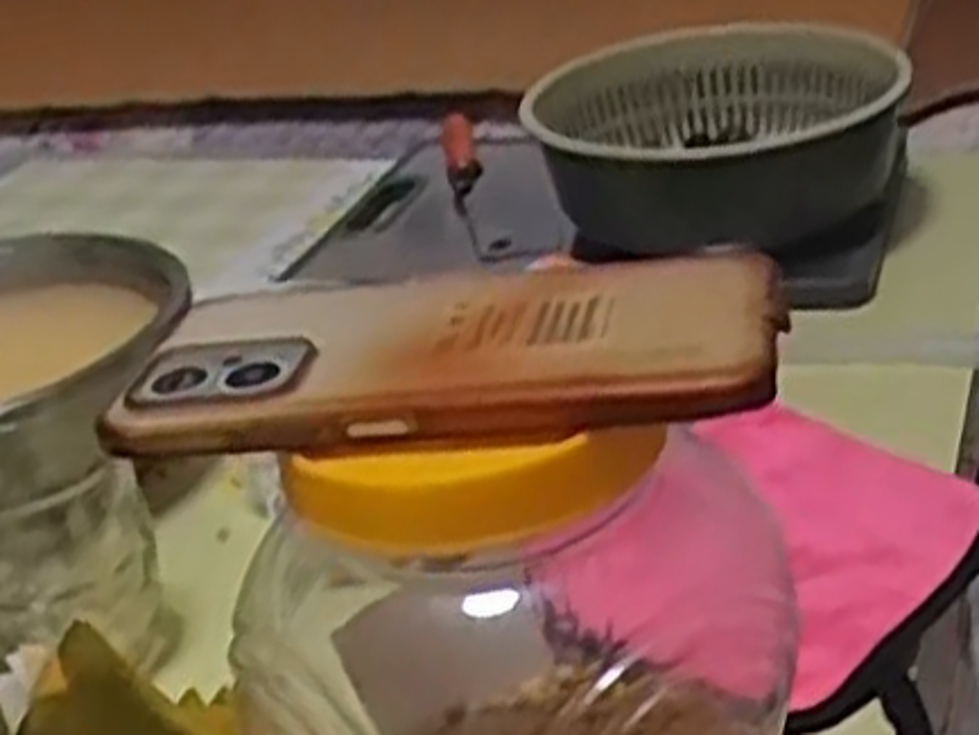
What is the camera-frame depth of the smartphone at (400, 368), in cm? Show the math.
Edges: (100, 415), (779, 368)
Actual span across the line of sight ≈ 16.8 cm
Apparent span = √((779 - 100)² + (415 - 368)²) = 681 px
Focal length ≈ 1520 px
Depth = focal length × actual span / apparent span = 1520 × 16.8 / 681 = 37.5 cm
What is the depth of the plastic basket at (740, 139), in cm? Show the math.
Edges: (519, 119), (907, 95)
Actual span across the line of sight ≈ 22.6 cm
Apparent span = √((907 - 519)² + (119 - 95)²) = 389 px
Depth = focal length × actual span / apparent span = 1520 × 22.6 / 389 = 88.3 cm
